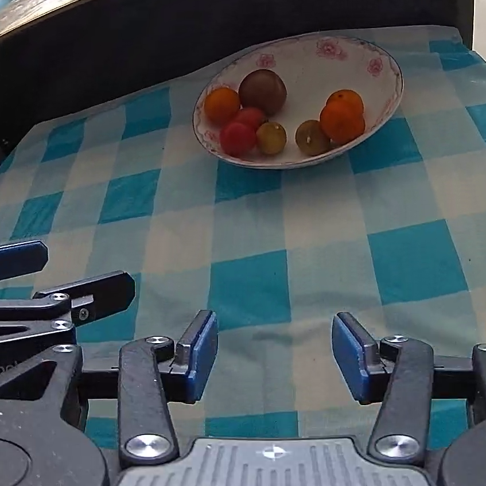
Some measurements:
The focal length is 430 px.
Input: In the real world, how wide is the red tomato at pixel (237, 138)?
Output: 1.1 inches
Input: Can you estimate how wide the dark brown fruit at pixel (263, 89) actually is?
Output: 1.6 inches
Input: Find the distance between the floral white plate and the camera.
Output: 15.6 inches
